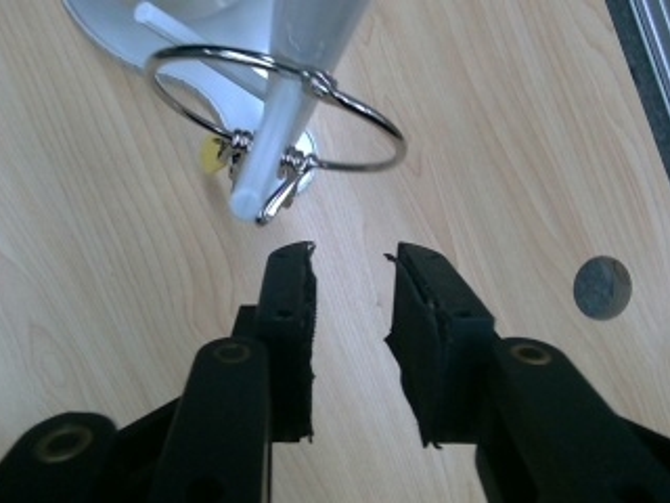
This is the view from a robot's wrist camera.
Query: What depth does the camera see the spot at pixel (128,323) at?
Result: ~29.1 centimeters.
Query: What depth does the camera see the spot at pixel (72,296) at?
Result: ~28.4 centimeters.
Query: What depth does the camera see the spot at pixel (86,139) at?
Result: ~28.4 centimeters.
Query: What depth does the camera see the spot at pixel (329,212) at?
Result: ~31.4 centimeters.
